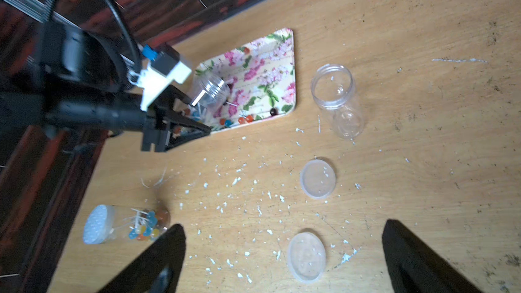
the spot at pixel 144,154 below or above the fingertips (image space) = above
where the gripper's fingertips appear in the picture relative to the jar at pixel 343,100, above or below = below
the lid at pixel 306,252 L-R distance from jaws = right: 3.5cm
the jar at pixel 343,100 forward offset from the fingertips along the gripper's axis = 15.8cm
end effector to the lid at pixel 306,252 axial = 11.8cm
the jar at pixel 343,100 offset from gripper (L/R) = right: 7.0cm
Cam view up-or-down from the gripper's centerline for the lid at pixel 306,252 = down
